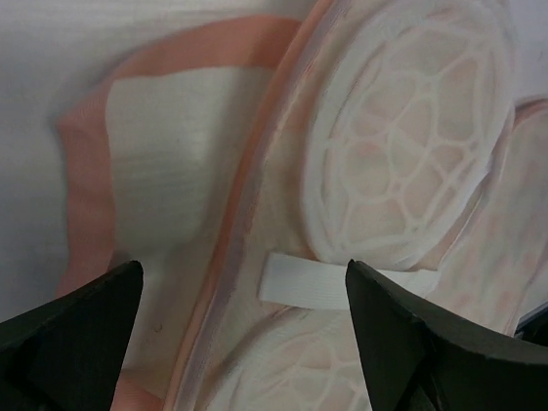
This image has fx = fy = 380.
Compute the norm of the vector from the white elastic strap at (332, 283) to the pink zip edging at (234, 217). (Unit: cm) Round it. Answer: It comes to 7 cm.
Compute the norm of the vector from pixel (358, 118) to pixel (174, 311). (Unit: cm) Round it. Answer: It comes to 13 cm.
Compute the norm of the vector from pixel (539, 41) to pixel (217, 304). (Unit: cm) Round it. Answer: It comes to 27 cm.
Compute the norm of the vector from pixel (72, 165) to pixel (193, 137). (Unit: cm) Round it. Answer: It comes to 5 cm.
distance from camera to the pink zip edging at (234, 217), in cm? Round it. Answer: 16 cm.
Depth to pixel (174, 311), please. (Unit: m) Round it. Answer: Close to 0.17 m.
